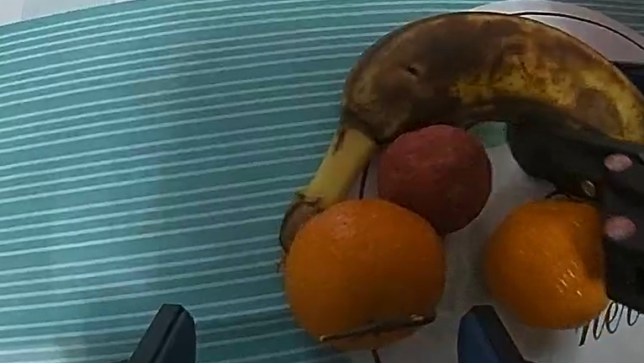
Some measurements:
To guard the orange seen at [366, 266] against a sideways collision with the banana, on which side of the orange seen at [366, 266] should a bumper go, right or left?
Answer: Right
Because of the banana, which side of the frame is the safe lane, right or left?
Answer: Left
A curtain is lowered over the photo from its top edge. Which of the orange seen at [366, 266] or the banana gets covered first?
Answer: The banana
